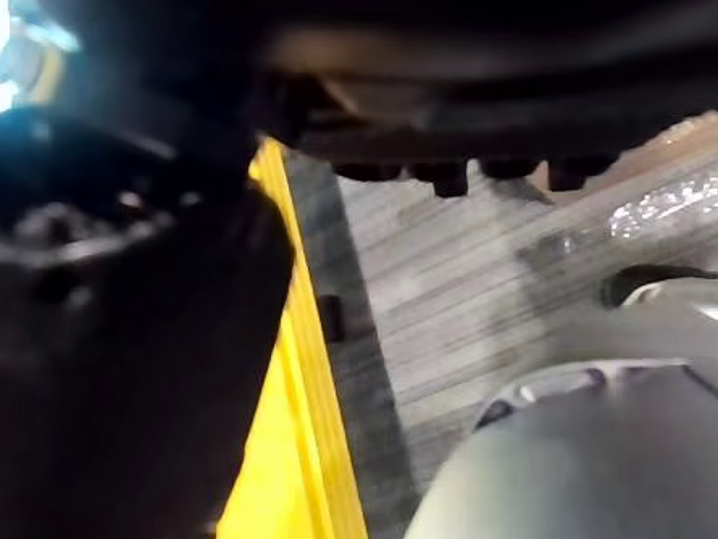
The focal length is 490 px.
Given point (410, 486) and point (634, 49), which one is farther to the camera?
point (410, 486)

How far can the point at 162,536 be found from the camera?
0.182 feet

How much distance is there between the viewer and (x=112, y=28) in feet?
0.172

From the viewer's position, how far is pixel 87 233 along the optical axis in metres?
0.047

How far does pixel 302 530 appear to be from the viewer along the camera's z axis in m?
0.474

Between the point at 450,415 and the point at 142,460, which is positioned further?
the point at 450,415

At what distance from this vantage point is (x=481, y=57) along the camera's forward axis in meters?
0.049

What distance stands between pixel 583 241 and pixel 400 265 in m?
0.245

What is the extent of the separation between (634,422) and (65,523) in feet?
0.441

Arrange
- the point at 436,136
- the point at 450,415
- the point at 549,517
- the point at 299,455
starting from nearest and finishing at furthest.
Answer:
1. the point at 436,136
2. the point at 549,517
3. the point at 299,455
4. the point at 450,415

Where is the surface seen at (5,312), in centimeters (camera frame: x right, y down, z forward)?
(-2.8, 0.3, 4.3)

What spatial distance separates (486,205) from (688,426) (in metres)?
0.509

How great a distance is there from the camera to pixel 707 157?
48.0cm

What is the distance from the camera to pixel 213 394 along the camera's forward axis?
0.192ft

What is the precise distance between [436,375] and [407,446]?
10.7 centimetres

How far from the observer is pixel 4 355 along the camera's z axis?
0.139 feet

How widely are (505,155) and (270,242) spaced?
0.119 feet

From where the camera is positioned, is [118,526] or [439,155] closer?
[118,526]

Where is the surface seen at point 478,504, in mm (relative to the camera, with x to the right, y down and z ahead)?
(28, 54, 111)

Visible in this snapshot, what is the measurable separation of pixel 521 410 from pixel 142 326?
0.446ft

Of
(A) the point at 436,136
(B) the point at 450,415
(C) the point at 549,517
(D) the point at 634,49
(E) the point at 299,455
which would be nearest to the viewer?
(D) the point at 634,49

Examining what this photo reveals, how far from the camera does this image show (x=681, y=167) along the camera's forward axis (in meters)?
0.493

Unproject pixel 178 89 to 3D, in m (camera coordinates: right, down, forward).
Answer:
(-0.019, -0.020, 0.056)
